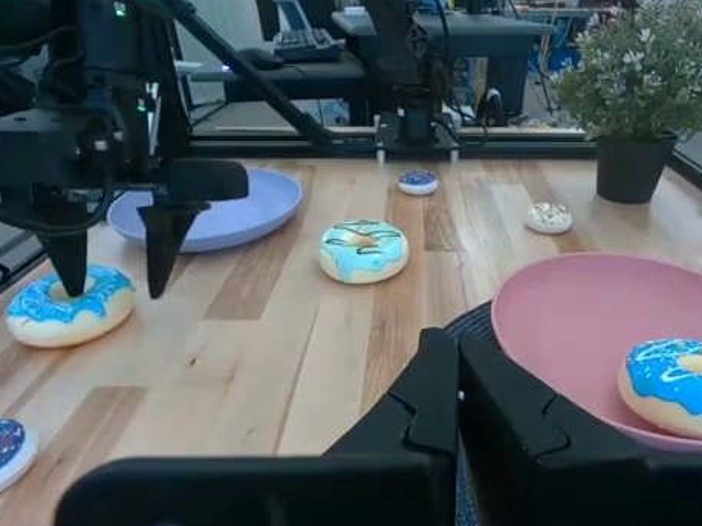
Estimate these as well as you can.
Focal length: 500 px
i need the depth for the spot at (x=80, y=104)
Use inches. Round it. 13 inches.
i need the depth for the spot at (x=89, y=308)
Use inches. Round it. 15 inches.
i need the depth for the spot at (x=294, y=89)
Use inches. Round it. 42 inches.
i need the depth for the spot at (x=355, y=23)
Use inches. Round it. 44 inches.
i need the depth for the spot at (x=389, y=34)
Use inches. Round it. 25 inches.
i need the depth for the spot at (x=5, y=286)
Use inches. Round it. 18 inches.
